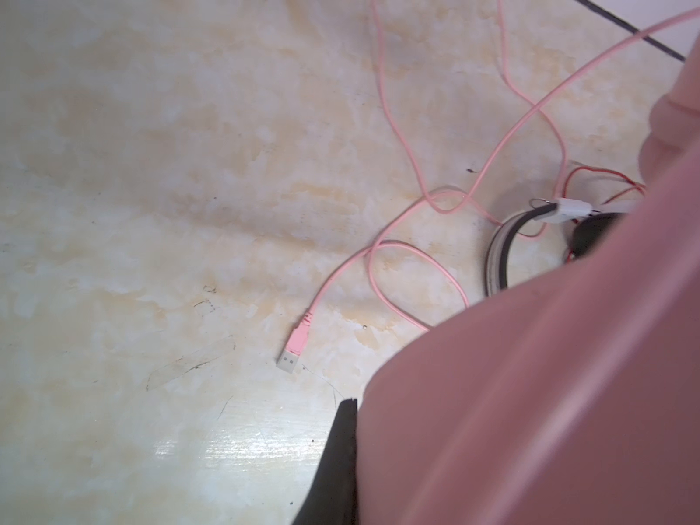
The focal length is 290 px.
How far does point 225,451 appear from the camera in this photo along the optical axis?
0.824ft

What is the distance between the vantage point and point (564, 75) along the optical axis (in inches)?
15.24

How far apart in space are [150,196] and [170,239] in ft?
0.12

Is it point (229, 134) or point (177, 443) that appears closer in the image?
point (177, 443)

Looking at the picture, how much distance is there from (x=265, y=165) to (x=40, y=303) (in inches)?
7.65

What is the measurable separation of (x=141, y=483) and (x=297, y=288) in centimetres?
17.8

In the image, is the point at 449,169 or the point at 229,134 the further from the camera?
the point at 449,169

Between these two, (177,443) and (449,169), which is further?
(449,169)

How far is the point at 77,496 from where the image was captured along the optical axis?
0.23 meters

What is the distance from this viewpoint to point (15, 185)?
0.23 metres

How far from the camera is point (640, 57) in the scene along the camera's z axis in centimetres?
43.5

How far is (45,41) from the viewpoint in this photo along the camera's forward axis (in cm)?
23.7

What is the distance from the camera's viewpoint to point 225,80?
0.888 ft

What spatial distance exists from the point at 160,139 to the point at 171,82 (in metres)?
0.05

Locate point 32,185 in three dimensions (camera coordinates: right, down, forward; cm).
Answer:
(-24.1, -5.5, 23.0)

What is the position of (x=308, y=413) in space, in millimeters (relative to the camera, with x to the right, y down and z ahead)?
(-37, 125, 270)

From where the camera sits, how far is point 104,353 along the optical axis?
234 mm

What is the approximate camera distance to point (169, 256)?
0.819 ft

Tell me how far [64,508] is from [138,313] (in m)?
0.13

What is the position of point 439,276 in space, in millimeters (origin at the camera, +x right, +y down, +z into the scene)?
(96, 13, 312)

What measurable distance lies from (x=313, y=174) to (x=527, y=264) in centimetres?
26.8
